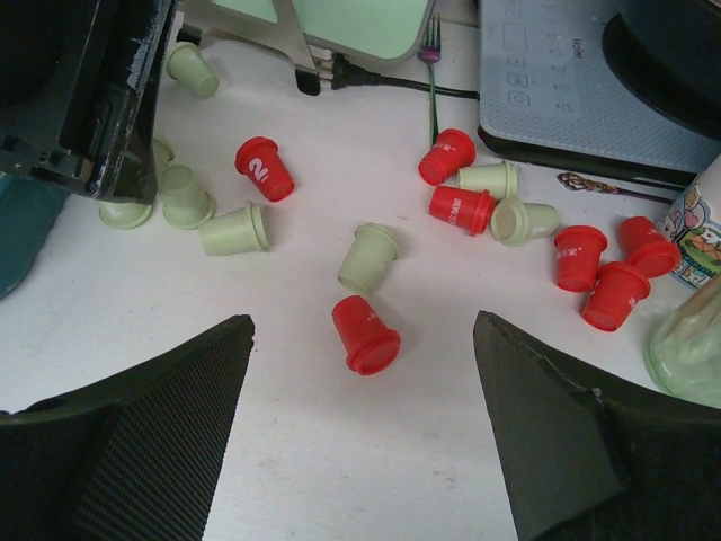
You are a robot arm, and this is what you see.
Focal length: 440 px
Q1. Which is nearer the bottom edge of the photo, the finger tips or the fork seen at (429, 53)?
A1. The finger tips.

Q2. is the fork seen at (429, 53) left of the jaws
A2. Nope.

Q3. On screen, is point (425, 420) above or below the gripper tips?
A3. Below.

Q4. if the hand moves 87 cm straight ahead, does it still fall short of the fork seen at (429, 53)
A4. Nope.

